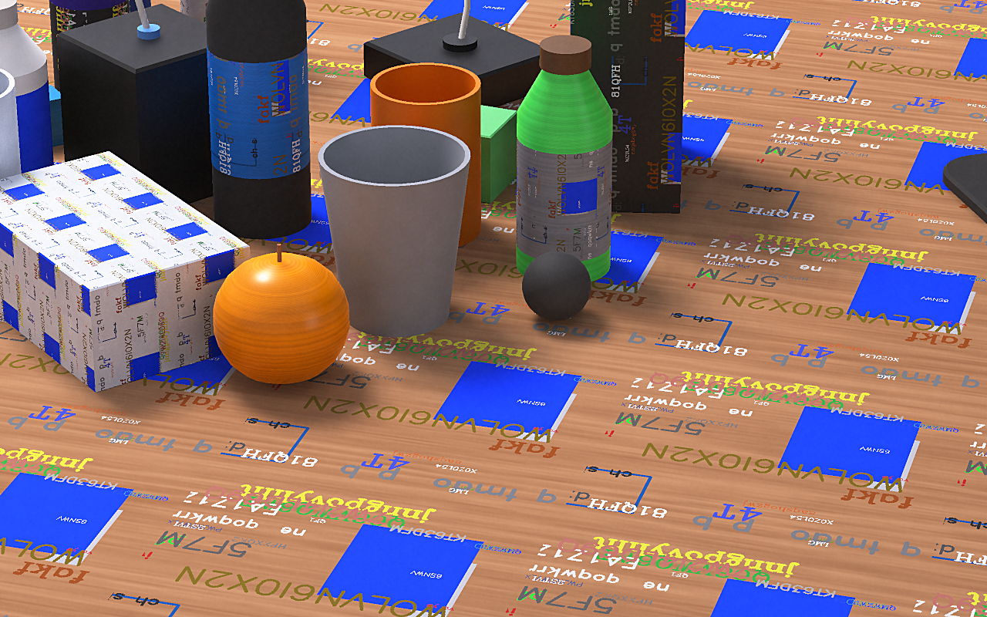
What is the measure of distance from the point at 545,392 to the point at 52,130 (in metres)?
0.464

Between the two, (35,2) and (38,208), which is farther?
(35,2)

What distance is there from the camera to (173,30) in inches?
79.54

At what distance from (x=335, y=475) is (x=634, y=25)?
15.43 inches

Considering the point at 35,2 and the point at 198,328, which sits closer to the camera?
the point at 198,328

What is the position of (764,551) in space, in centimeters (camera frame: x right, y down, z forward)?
(13.7, 12.2, 164.7)

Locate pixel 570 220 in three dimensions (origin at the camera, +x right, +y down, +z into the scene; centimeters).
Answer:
(4.5, -5.1, 190.5)

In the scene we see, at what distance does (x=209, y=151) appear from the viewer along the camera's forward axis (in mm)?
2021

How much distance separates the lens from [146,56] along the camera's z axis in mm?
1981

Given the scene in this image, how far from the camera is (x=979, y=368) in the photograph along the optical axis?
5.995 feet

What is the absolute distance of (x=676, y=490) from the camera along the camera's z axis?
1.703m

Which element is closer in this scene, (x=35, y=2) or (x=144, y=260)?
(x=144, y=260)

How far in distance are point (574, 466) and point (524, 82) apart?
1.663 ft

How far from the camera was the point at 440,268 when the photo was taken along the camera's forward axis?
1.849m

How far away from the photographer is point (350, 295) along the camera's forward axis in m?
1.860

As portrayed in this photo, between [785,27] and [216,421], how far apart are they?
68.6 centimetres

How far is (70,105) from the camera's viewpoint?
6.662ft
